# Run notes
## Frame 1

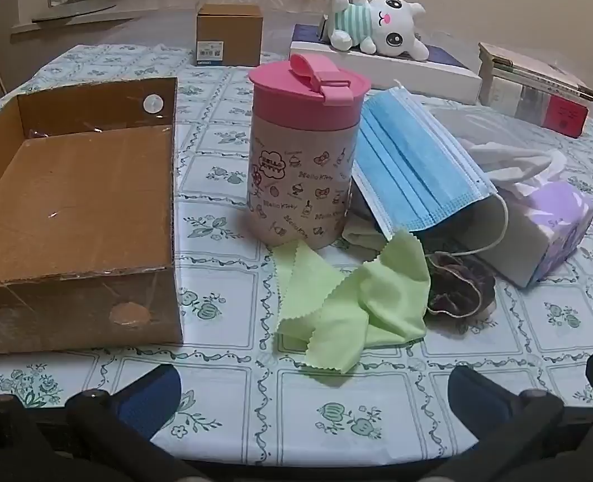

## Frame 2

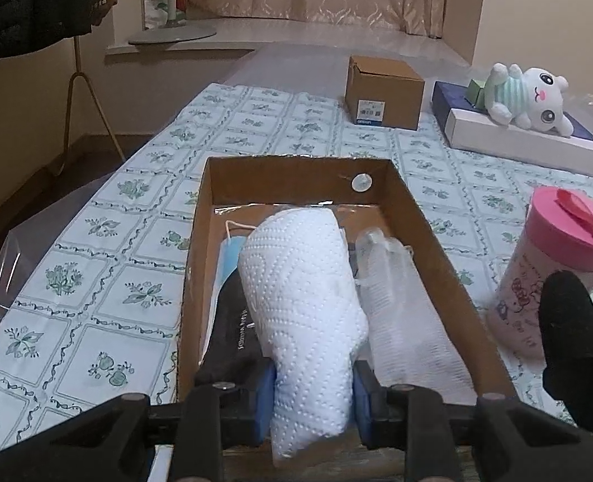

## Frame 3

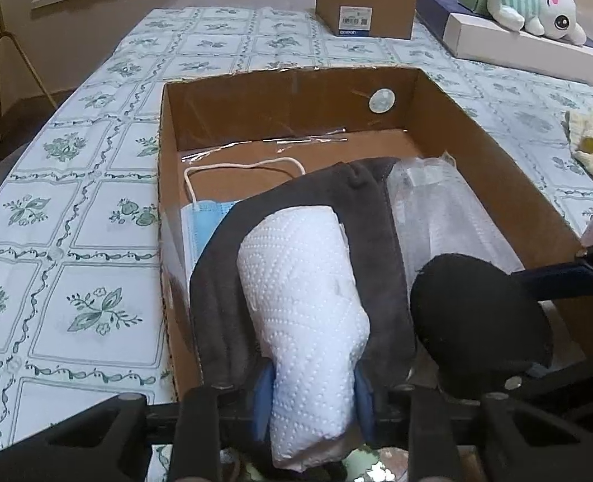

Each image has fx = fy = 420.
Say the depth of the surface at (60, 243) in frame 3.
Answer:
26.2 cm
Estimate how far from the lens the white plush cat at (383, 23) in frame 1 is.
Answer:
65.4 cm
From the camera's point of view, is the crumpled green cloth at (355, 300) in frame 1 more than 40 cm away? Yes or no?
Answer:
no
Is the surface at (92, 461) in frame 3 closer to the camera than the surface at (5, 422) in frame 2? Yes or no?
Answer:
yes
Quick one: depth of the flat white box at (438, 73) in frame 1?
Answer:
68.6 cm
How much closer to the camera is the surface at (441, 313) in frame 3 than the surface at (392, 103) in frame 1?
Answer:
20.6 cm
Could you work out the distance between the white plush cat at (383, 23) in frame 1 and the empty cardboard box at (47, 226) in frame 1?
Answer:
61.7 cm
